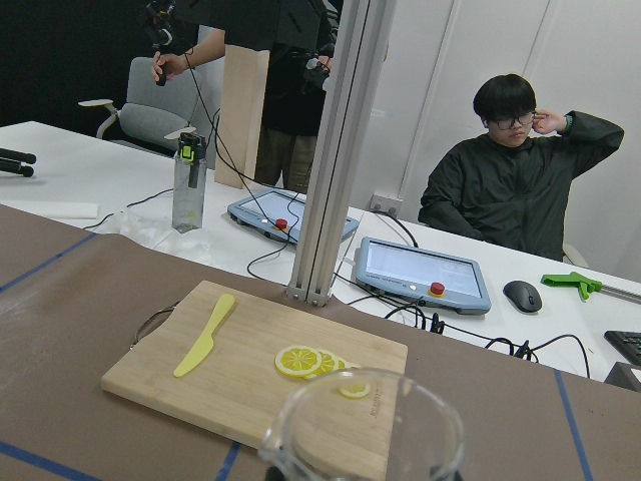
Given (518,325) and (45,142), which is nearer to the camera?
(518,325)

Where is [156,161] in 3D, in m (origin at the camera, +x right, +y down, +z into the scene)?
(-0.522, -0.244, 1.466)

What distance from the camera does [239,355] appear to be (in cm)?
59.1

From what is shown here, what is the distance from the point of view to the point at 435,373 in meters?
0.656

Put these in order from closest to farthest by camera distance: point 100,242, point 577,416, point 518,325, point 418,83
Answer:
point 577,416, point 100,242, point 518,325, point 418,83

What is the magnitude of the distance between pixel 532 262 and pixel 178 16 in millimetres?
1184

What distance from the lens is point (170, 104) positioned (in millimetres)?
2428

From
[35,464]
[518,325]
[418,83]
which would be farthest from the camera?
[418,83]

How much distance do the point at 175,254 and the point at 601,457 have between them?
77.2 cm

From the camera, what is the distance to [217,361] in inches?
22.64

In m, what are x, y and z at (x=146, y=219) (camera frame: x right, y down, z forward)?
(-0.377, -0.041, 0.997)

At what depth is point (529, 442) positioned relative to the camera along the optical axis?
0.575m

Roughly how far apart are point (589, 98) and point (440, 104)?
71.0 centimetres

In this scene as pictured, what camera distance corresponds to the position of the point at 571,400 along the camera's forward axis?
660 mm

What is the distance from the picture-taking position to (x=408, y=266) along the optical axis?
43.21 inches

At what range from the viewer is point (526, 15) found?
7.126ft

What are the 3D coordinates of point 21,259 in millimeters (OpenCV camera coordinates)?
(-464, 31, 715)

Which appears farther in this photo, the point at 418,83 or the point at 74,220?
the point at 418,83

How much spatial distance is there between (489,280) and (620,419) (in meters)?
0.544

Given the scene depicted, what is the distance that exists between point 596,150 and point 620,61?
28.48 inches

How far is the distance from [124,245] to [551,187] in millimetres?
1525

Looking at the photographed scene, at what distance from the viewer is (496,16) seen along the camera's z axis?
2.201 metres

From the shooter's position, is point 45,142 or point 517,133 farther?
point 517,133
